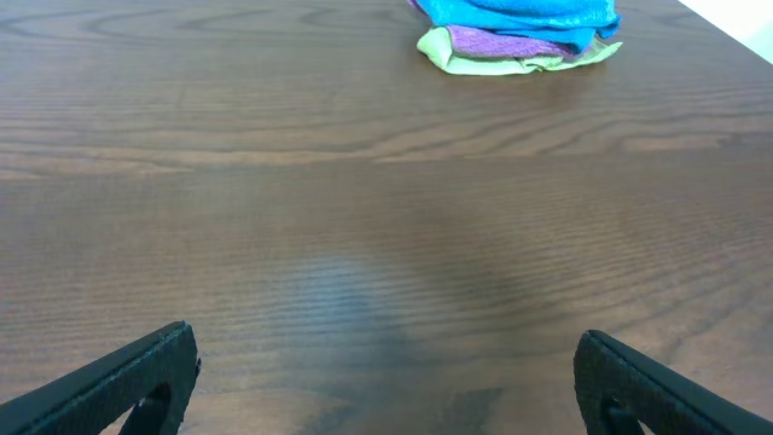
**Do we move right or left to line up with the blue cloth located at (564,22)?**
Right, that's it.

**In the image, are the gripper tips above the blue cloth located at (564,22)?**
No.

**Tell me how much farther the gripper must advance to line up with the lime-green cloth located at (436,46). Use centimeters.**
Around 37 cm to go.

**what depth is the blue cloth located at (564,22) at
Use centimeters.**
Maybe 39 cm.

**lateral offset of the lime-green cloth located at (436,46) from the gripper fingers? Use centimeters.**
Maybe 5 cm right.

